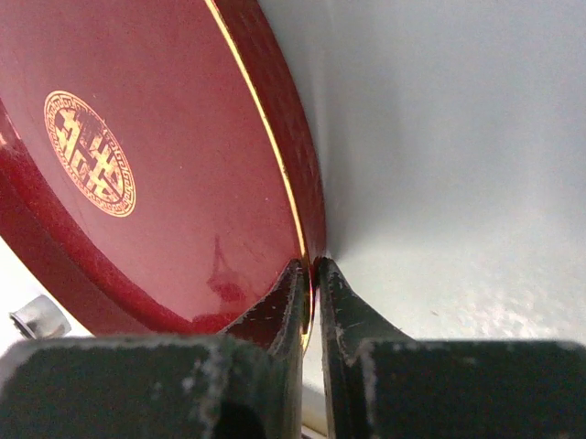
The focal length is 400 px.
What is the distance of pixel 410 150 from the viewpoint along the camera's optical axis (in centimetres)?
11.3

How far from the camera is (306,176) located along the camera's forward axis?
126mm

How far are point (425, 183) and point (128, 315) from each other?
23.4 cm

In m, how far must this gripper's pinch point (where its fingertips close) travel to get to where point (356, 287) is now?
0.021

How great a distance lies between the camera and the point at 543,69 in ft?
0.278

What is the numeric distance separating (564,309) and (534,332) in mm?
13

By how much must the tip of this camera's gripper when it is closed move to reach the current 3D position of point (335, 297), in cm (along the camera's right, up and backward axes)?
(0.3, -0.3, 4.7)

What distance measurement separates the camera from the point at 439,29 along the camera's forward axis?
94 mm

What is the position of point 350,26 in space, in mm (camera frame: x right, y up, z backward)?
(16, 53, -106)

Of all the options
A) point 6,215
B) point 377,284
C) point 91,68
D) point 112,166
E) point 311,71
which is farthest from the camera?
point 6,215

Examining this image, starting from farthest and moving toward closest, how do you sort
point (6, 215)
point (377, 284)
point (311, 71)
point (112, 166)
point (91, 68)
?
point (6, 215) → point (112, 166) → point (91, 68) → point (377, 284) → point (311, 71)

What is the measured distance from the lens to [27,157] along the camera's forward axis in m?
0.266

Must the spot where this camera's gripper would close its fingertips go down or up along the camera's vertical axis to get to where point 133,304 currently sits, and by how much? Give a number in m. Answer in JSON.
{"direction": "down", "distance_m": 0.041}

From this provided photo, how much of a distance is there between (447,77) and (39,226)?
0.284m

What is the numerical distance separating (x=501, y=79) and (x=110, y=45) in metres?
0.146

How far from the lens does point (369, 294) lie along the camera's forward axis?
15.3cm

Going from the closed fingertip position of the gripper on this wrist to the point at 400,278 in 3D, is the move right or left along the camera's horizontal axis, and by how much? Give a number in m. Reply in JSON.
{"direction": "right", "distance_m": 0.031}

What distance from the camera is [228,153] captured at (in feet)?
0.496

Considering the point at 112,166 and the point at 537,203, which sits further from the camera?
the point at 112,166

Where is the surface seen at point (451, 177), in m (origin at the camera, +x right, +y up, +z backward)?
(0.046, 0.012, -0.110)

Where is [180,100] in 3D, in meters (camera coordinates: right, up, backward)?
(-0.042, 0.045, -0.152)

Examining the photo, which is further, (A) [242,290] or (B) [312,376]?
(A) [242,290]

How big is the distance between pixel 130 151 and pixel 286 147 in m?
0.110

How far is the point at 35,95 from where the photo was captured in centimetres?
22.1

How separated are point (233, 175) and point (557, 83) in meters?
0.110

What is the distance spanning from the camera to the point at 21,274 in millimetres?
492

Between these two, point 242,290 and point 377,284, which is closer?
point 377,284
